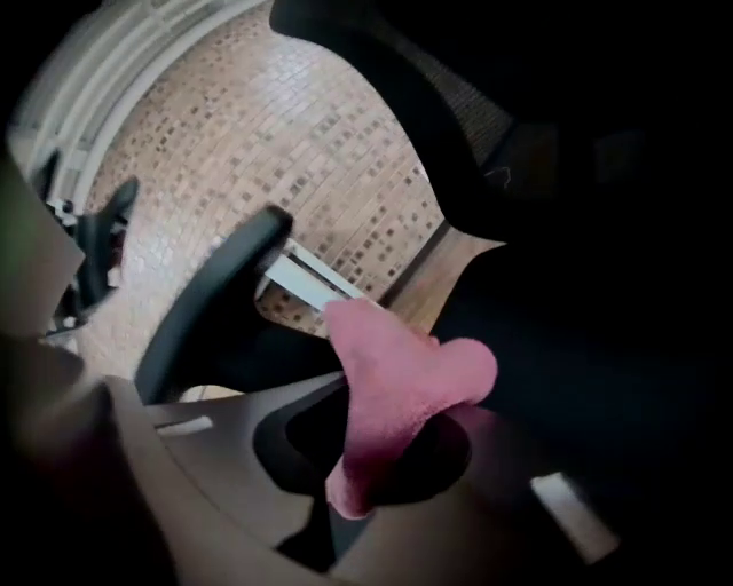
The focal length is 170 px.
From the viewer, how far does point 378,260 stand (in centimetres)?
100.2

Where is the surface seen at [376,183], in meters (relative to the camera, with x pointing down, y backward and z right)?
(-0.568, -0.864, 0.041)

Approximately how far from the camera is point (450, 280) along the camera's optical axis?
0.84 meters

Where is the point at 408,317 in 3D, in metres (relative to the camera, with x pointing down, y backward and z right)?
(0.167, -0.930, 0.218)

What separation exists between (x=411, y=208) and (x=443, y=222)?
0.844 feet

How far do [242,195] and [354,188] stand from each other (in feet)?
1.88

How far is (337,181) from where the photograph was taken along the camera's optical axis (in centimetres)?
80.3

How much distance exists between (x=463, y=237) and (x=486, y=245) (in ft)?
0.62

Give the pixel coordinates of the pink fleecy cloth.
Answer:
(401,383)

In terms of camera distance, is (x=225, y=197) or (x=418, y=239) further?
(x=418, y=239)

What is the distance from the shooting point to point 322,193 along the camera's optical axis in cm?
80.1

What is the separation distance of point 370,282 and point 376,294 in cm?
9.4

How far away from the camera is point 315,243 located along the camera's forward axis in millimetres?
868

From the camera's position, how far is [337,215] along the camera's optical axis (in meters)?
0.86

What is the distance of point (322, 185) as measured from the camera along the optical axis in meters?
0.79

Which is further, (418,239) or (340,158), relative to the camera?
(418,239)

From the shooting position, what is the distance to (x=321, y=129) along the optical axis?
0.69 meters
